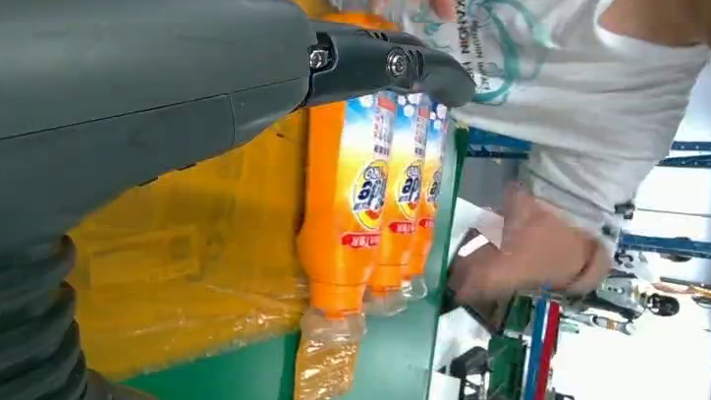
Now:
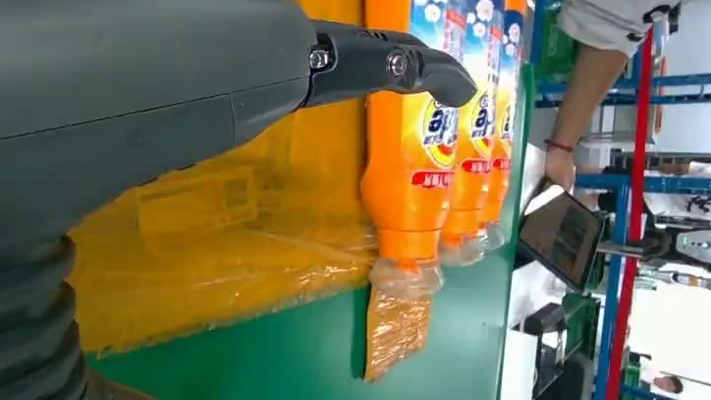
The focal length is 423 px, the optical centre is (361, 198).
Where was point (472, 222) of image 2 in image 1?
[397, 276]
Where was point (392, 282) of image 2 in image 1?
[320, 330]
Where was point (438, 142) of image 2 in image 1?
[366, 208]
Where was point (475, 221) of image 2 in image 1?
[400, 275]
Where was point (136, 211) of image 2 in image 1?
[88, 266]
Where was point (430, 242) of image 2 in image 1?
[355, 295]
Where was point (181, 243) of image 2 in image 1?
[126, 294]
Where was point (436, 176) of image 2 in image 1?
[363, 238]
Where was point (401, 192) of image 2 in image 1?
[331, 249]
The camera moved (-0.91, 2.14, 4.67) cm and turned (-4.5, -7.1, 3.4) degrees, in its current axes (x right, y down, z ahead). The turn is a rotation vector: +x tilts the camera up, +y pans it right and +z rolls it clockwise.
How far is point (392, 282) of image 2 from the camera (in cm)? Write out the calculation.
Match in image 1: (320, 330)
Lens distortion: small
With the camera's turn undone = (320, 330) rotated by (4.5, 7.1, -3.4) degrees = (380, 295)
Shift in y = 295 − 282 = 13 px
Pixels from centre = 295 − 198 = 97 px
Depth = (focal length × move down − pixels from centre × move ahead) / shift = (423 × 2.14 − 97 × 4.67) / 13 = (905.22 − 452.99) / 13 = 452.23 / 13 = 34.8 cm
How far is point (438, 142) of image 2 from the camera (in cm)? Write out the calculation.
Match in image 1: (366, 208)
Lens distortion: small
With the camera's turn undone = (366, 208) rotated by (4.5, 7.1, -3.4) degrees = (418, 173)
Shift in y = 173 − 142 = 31 px
Pixels from centre = 173 − 198 = -25 px
Depth = (focal length × move down − pixels from centre × move ahead) / shift = (423 × 2.14 − (-25) × 4.67) / 31 = (905.22 − (-116.75)) / 31 = 1021.97 / 31 = 33.0 cm
